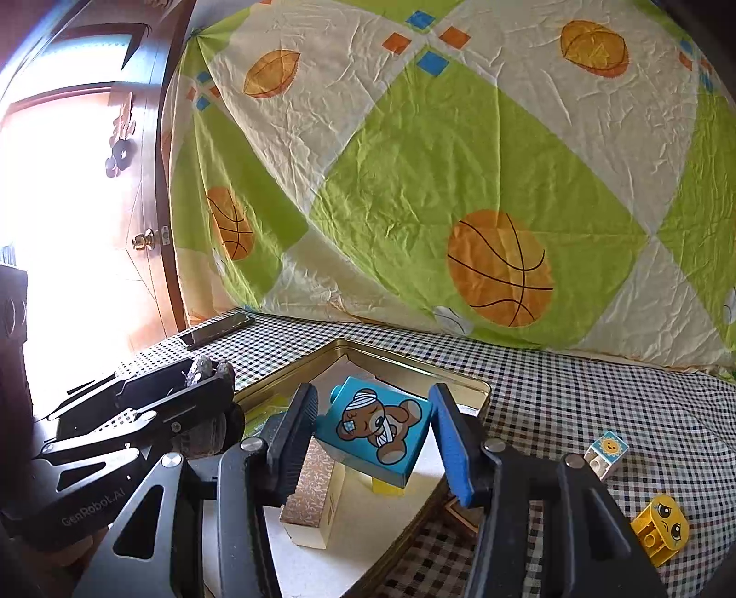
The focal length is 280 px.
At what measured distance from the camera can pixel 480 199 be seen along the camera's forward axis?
329mm

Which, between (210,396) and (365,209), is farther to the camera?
(365,209)

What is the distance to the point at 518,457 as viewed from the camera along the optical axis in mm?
68

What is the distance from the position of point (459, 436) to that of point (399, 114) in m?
0.406

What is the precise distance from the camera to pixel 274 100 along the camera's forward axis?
378 mm

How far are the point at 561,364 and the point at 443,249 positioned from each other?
25.0 centimetres

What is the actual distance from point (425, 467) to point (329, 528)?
100 mm

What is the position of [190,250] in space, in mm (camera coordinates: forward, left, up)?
(595, 456, 166)

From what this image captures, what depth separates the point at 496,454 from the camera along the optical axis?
7.0cm

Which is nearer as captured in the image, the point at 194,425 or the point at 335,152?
the point at 194,425

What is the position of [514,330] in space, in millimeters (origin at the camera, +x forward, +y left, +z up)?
(375, -208, -19)

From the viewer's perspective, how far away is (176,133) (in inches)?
18.51

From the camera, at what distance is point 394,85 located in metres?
0.308

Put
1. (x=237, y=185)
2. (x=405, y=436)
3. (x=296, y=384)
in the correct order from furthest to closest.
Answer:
(x=237, y=185), (x=296, y=384), (x=405, y=436)

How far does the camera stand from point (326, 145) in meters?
0.381

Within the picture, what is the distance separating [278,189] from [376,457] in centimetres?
50.3

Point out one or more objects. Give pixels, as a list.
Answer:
- white sun brick (605,453)
- yellow sad-face brick (663,527)

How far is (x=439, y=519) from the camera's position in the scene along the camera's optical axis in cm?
16.8
